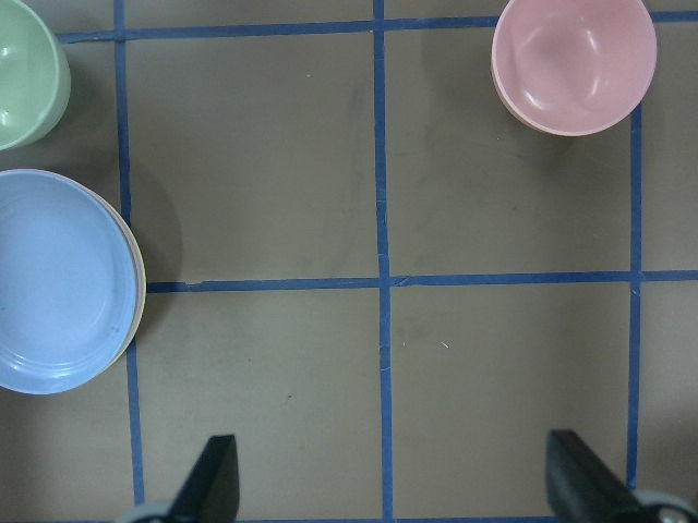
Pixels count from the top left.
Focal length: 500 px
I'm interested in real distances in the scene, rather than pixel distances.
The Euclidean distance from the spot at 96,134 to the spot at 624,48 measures 0.48 metres.
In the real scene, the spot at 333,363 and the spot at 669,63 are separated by 0.42 metres, point to point.
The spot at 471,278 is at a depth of 0.48 metres.
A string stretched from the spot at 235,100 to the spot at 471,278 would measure 0.28 metres.
